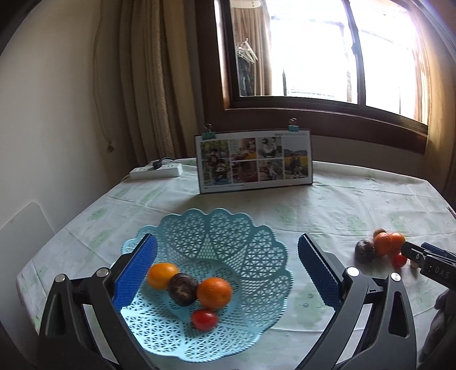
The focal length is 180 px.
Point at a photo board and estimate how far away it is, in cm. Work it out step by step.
Location: (253, 160)
Edge pixels: (251, 131), (257, 188)
Size in pixels = sqrt((257 - 251)**2 + (188 - 131)**2) = 57 px
Real size ~ 14.2 cm
Depth = focal length * real size / size in pixels = 180 * 14.2 / 57 = 44.8 cm
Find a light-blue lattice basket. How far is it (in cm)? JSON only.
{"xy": [228, 236], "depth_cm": 26.1}
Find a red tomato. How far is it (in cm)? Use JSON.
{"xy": [204, 319], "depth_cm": 14.4}
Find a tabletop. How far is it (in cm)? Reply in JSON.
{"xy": [327, 205], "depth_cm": 34.0}
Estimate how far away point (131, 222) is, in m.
0.342
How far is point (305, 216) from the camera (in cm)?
31.9
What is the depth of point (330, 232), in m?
0.271
